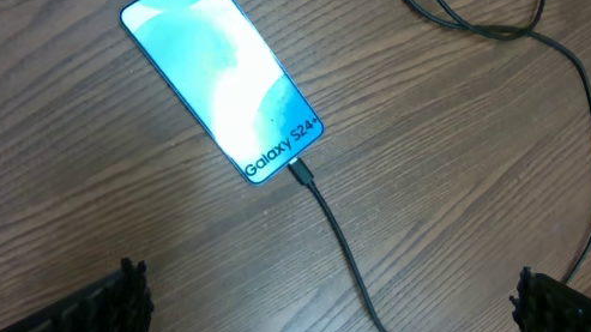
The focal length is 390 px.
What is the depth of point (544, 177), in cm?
40.7
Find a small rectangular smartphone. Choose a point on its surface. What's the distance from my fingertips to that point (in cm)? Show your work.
Where the fingertips would meet: at (332, 288), depth: about 9.5 cm
Small rectangular smartphone: at (187, 24), depth: about 27.9 cm
Ahead = object depth - fingertip depth = 27.9 - 9.5 = 18.4 cm
Right of the fingertips: about -10.6 cm
Down from the fingertips: about -12.4 cm
Straight-line distance = sqrt(ahead^2 + right^2 + down^2) = sqrt(18.4^2 + (-10.6)^2 + (-12.4)^2) = 24.6 cm
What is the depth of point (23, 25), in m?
0.254
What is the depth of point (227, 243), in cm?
30.4
